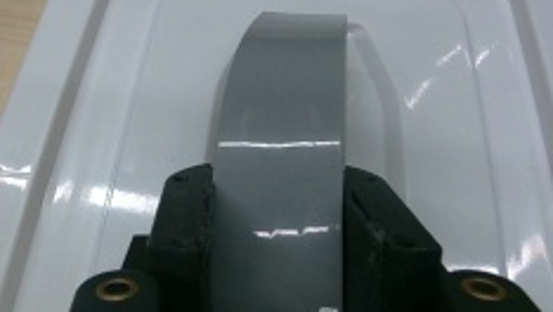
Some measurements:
the white container lid seen at <81, 102> z-depth: 0.162 metres.
the surface at <504, 62> depth from viewpoint: 0.176 metres.
depth at the grey handle strip seen at <282, 126>: 0.091 metres.
